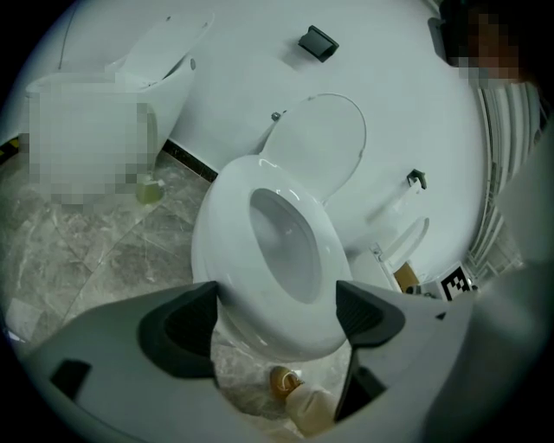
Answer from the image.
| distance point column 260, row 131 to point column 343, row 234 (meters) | 0.992 |
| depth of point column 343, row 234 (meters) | 1.050 |
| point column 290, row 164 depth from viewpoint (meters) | 0.452 |
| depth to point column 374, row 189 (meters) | 0.809 |
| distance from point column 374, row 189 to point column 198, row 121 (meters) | 1.249 |
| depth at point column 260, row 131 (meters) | 0.648 |
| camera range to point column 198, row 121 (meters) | 0.602 |
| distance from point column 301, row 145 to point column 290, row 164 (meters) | 0.081 |
